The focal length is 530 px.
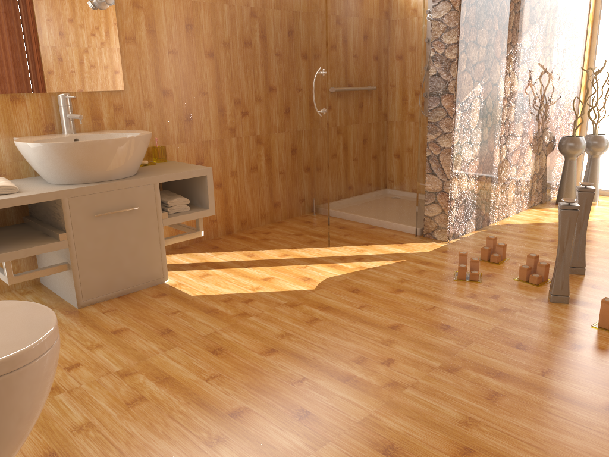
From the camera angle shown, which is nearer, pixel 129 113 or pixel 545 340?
pixel 545 340

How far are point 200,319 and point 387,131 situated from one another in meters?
2.94

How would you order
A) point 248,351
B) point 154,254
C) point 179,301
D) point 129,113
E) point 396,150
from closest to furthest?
point 248,351
point 179,301
point 154,254
point 129,113
point 396,150

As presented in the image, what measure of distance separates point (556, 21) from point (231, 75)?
7.92 feet

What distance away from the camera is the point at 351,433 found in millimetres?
1564

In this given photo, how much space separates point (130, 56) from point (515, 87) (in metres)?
2.49

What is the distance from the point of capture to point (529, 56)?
11.9ft

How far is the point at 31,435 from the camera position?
159 centimetres

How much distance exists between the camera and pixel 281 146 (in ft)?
12.7

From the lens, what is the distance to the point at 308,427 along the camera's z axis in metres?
1.60

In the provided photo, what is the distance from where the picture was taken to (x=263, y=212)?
12.6 feet

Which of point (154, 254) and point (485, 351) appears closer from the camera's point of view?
point (485, 351)

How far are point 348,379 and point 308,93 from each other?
8.58ft

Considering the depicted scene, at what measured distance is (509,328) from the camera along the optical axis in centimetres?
219

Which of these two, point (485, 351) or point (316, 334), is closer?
point (485, 351)

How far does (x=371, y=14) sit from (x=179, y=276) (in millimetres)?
2735

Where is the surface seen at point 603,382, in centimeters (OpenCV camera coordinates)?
(101, 52, 179)

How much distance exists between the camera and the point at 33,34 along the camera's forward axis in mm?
2592

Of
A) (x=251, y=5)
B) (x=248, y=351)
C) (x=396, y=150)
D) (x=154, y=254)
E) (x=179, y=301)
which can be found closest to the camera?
(x=248, y=351)

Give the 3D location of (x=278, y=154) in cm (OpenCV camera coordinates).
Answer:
(-19, -54, 385)

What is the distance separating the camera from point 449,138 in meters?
3.16

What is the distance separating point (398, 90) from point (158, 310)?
3.00m

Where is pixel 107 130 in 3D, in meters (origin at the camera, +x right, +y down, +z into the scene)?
(-1.08, -0.53, 2.88)
